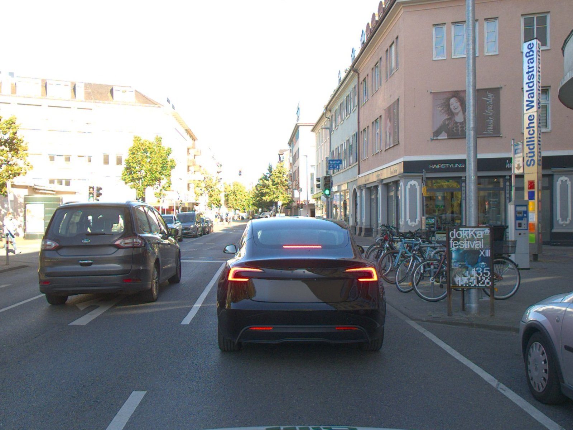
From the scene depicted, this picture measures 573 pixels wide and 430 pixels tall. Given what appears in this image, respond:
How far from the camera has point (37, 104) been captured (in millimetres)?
77065

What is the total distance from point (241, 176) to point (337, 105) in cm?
1764

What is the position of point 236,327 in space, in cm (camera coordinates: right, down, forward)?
(-50, 108, 579)

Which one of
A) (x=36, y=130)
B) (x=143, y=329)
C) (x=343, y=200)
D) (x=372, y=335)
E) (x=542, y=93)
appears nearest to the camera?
(x=372, y=335)

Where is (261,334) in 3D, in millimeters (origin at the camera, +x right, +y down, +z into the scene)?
(-247, 1115, 5688)

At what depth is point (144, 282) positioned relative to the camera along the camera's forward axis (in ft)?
30.5

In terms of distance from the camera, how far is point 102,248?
8766 mm

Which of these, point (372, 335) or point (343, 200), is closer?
point (372, 335)

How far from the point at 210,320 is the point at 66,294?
2.38 m

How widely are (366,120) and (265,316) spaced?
32.7m

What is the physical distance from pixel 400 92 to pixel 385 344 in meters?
23.5

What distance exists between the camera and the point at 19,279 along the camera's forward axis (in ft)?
48.5

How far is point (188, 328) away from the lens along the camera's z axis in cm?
780

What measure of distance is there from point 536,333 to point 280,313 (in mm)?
2310

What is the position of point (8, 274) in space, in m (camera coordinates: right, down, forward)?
(-8.00, 1.63, 16.57)

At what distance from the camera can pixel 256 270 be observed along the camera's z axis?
5.85 m

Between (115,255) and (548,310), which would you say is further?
(115,255)

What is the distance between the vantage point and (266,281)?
575cm

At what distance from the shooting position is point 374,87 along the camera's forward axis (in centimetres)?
3467

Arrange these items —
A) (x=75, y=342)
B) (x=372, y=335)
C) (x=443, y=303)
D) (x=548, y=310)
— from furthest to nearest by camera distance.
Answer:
(x=443, y=303)
(x=75, y=342)
(x=372, y=335)
(x=548, y=310)

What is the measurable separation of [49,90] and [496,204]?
69.1 metres

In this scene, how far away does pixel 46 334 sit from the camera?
294 inches

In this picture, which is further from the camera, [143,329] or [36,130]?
[36,130]
